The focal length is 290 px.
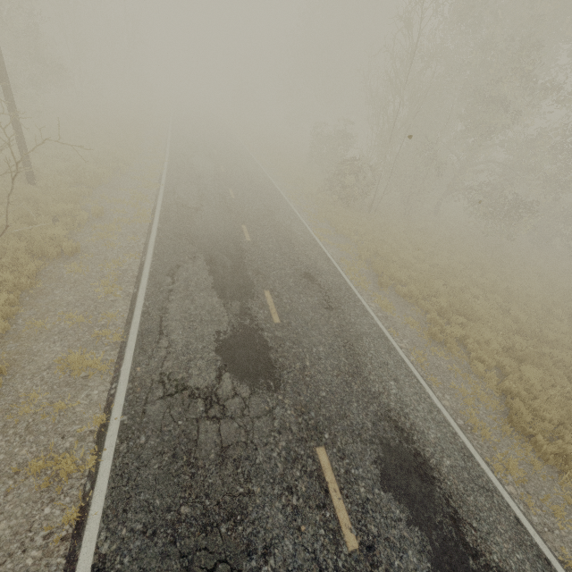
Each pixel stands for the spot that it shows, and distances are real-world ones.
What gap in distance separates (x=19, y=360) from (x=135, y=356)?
2151mm

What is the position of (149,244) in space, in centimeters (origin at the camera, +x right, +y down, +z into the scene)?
(-485, -148, 1019)

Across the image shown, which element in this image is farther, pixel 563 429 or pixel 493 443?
pixel 563 429

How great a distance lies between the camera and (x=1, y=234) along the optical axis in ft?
20.9

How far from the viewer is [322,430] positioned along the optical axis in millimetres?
5785

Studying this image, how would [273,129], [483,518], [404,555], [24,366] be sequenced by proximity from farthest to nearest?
1. [273,129]
2. [24,366]
3. [483,518]
4. [404,555]

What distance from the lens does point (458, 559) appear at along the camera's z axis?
456 centimetres

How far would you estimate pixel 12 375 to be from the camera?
5.53m

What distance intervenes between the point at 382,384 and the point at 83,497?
6.24 metres

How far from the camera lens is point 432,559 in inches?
176

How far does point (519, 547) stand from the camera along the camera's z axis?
497 centimetres

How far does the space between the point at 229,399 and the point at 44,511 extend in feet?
9.97

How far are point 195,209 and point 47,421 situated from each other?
10.2m

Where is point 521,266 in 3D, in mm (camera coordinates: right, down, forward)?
(15015, -1225, 18234)

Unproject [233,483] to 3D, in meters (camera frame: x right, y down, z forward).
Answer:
(-0.86, 3.24, 4.69)

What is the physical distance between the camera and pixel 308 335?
802 centimetres

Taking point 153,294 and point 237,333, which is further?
point 153,294

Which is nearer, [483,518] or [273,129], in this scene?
[483,518]

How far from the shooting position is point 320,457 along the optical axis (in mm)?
5340

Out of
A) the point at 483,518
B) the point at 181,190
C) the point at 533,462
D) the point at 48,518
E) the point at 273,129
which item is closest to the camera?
the point at 48,518

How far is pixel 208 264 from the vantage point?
9.84 metres

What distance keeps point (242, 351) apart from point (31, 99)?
75.2 feet
